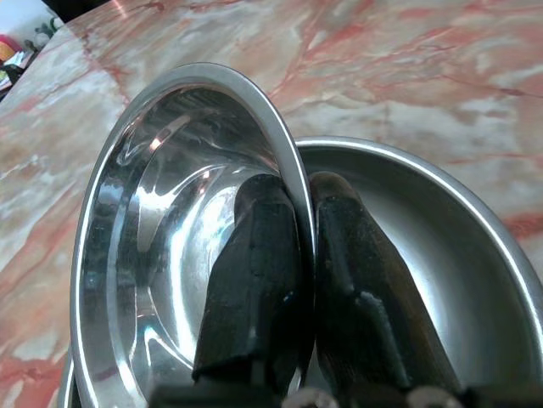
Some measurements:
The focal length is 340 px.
**Question:** depth from camera for the point at (x=124, y=190)
No need to be exact. Tell me briefly.
**Answer:** The depth at the point at (x=124, y=190) is 166 mm.

**Question:** Tell me if the point at (x=416, y=229) is nearer to the camera than 200 mm.
**Answer:** Yes

**Question:** How much distance separates the camera from the point at (x=369, y=229)? No need to be exact. Answer in a sentence.
**Answer:** The range from the camera to the point at (x=369, y=229) is 65 mm.

**Question:** Guess how far the point at (x=212, y=213) is from the lens. No need to be exact. Answer in a sentence.
**Answer:** Relative to the camera, the point at (x=212, y=213) sits at a depth of 158 mm.

**Question:** depth check: the point at (x=179, y=185) beyond the point at (x=137, y=20)?
**Answer:** No

